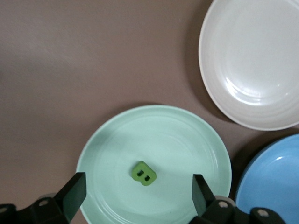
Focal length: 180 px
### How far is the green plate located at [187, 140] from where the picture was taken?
Somewhere near 24 centimeters.

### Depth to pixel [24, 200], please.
I'd estimate 24 centimeters.

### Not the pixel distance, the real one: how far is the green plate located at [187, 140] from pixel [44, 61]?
They're about 20 centimeters apart.

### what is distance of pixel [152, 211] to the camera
I'd estimate 25 centimeters.

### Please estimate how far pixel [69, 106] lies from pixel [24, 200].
My estimate is 14 centimeters.

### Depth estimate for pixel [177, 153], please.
Pixel [177, 153] sits about 24 centimeters away.

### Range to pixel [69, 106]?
Maybe 23 centimeters.

